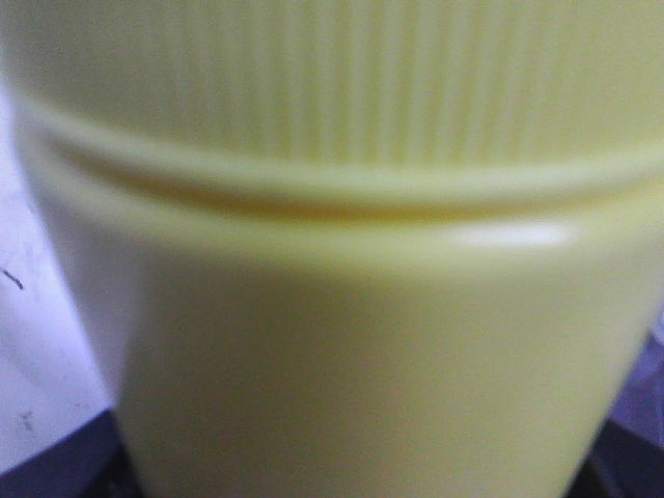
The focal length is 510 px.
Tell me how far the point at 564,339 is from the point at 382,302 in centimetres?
3.8

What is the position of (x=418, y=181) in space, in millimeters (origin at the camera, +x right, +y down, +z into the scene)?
(17, -10, 95)

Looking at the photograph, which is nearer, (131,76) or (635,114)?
(131,76)

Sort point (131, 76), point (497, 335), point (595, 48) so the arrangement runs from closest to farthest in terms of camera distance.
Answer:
point (497, 335)
point (131, 76)
point (595, 48)

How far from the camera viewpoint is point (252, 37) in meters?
0.089

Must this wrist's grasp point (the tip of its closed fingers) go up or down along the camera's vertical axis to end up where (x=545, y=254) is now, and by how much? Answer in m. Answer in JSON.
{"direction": "up", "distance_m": 0.029}

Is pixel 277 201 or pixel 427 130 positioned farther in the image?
pixel 427 130

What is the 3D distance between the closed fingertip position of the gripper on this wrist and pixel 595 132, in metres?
0.081

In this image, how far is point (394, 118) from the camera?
0.097 m

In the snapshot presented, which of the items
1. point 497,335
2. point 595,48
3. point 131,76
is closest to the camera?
point 497,335

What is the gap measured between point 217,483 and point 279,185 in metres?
0.044

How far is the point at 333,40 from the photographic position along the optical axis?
3.57 inches

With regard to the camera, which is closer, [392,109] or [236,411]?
[236,411]

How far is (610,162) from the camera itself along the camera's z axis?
12.2 centimetres

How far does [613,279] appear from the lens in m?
0.109

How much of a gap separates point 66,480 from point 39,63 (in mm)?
78

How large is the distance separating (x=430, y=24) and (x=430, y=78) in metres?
0.011

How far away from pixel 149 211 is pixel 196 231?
1.7cm

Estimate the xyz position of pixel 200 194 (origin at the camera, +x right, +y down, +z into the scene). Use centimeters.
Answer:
(-2.1, -0.7, 8.2)

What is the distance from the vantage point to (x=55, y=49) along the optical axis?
0.098 meters

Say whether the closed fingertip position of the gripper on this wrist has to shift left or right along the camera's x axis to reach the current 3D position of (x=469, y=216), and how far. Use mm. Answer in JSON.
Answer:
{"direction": "right", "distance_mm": 23}

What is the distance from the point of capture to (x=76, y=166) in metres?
0.102

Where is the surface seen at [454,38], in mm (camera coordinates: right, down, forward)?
(25, -39, 101)

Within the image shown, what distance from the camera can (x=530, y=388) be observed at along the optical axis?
0.063 m

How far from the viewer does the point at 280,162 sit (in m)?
0.086

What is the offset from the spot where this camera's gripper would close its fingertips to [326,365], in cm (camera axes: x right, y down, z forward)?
(-0.3, -1.9, -6.4)

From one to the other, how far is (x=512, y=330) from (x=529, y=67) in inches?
2.61
